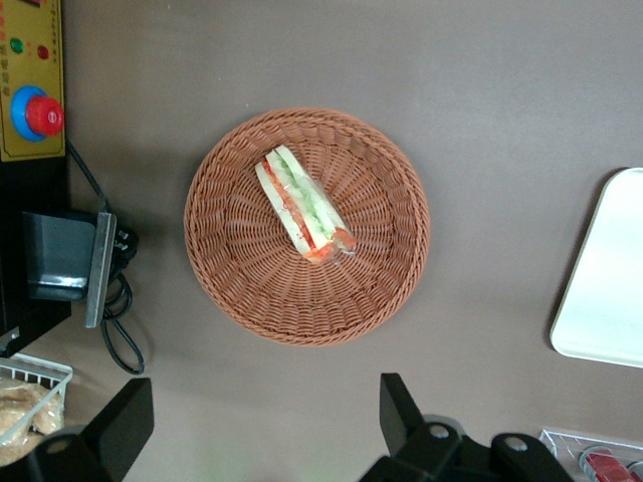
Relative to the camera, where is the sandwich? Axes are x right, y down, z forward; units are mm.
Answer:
(-22, -42, 416)
